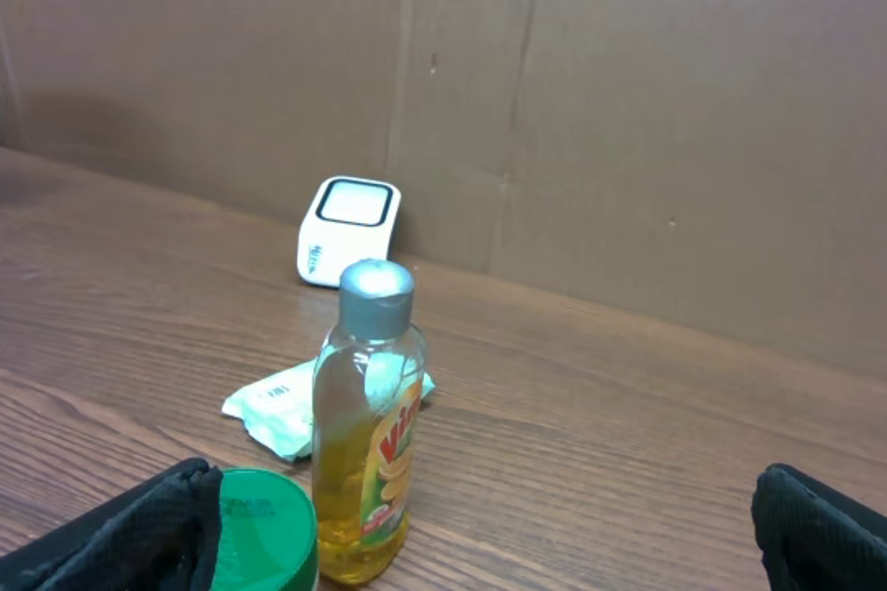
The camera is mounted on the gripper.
Q: If this photo were cropped to just its right half, would most of the green-lidded jar at <268, 550> survive the crop?
A: no
Q: Rotating the image by a full turn, which half holds the green-lidded jar at <268, 550>, left or right?
A: left
Q: Which direction in the picture, left or right, would the bottle at <370, 360> travel if it were pushed directly toward the gripper?
A: right
